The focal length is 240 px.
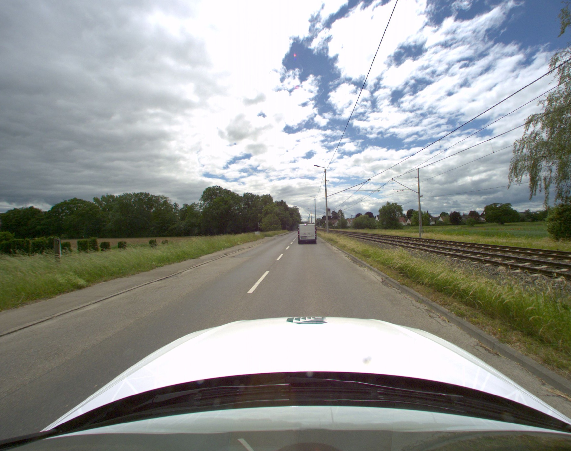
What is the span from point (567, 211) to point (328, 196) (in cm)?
2059

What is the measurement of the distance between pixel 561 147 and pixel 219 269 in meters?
21.2

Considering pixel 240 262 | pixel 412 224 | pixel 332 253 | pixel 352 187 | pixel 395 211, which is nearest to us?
pixel 240 262

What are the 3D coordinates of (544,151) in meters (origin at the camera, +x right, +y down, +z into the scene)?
(22.29, -6.25, 19.00)

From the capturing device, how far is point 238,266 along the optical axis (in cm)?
1070

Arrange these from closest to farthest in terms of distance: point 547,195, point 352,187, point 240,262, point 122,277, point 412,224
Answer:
point 122,277
point 240,262
point 547,195
point 352,187
point 412,224

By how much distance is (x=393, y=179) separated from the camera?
94.8ft

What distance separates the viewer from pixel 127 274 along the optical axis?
9486 millimetres

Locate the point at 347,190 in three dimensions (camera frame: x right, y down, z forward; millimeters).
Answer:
(7687, -4223, 28971)

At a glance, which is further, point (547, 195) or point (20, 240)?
point (547, 195)

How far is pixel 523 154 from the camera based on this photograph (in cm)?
1819

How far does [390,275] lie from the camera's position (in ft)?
22.6

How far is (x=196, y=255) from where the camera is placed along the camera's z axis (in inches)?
596

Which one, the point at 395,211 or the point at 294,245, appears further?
the point at 395,211

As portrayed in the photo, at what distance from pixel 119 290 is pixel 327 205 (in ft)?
80.9

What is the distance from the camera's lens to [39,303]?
6281 millimetres

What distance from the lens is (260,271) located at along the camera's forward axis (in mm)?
8721

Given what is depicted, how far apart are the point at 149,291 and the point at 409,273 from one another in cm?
732

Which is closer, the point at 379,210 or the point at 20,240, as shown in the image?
the point at 20,240

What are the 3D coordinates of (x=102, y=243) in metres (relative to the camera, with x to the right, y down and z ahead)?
(-14.38, 1.38, 20.23)

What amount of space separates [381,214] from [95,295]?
239 feet

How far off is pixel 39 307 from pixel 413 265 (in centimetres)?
889

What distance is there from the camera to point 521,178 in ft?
59.1
